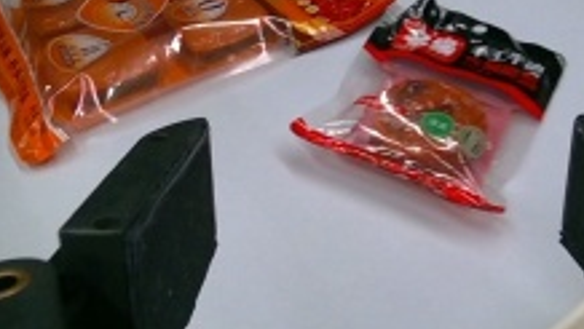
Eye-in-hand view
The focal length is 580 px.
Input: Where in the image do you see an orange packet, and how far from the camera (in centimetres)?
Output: (137, 22), 38.2 centimeters
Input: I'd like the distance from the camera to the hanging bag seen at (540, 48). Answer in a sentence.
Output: I'd need a view that shows the hanging bag, and this one doesn't.
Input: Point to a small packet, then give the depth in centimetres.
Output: (432, 108), 30.3 centimeters
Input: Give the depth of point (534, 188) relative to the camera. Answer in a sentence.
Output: It's 28.8 centimeters away.
